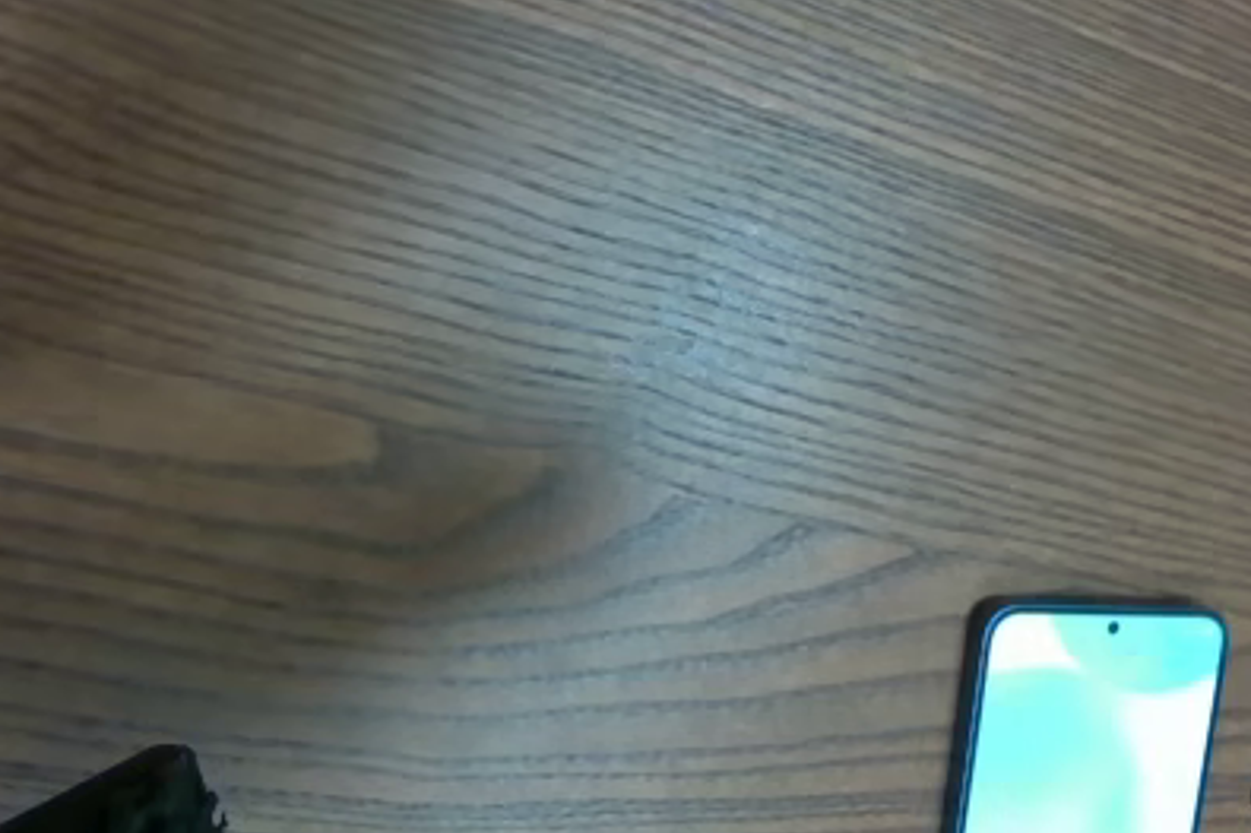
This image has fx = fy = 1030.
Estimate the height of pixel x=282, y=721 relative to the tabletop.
Its height is 0.000 metres.
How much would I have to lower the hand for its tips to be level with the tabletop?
I'd estimate 0.139 metres.
